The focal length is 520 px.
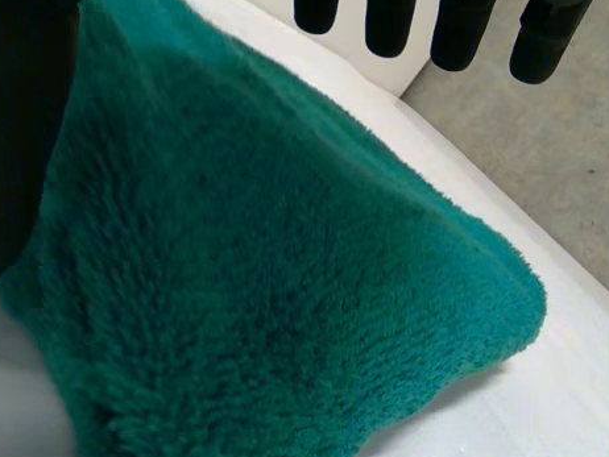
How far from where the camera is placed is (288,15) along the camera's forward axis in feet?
2.450

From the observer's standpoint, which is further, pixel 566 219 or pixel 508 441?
pixel 566 219

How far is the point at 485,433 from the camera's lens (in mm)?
197

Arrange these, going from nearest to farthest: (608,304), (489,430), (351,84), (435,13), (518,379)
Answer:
(489,430)
(518,379)
(608,304)
(351,84)
(435,13)

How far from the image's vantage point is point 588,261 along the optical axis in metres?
0.702

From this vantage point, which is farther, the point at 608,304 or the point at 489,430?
the point at 608,304

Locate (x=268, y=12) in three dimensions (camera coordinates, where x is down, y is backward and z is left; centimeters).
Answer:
(-30.2, -73.0, 5.1)

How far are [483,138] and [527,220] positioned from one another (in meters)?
0.183

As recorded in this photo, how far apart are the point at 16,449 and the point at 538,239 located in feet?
2.080

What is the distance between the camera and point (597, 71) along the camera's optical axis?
741mm

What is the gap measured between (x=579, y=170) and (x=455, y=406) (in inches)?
25.26

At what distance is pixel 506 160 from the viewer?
812mm

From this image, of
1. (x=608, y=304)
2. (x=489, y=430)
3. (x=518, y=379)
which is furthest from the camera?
(x=608, y=304)

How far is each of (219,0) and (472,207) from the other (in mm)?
358

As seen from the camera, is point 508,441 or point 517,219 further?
point 517,219

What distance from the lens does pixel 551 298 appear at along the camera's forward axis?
41.9 centimetres

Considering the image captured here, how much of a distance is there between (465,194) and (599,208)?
0.271m

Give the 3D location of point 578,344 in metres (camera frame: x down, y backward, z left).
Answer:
(0.080, -0.361, -0.190)

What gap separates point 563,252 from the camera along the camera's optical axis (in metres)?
0.687

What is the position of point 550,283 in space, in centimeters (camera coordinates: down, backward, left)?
(4.9, -45.7, -21.5)

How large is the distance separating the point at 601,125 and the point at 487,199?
24.3 centimetres

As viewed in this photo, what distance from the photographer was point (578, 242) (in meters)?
0.717

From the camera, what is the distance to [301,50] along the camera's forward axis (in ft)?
2.127
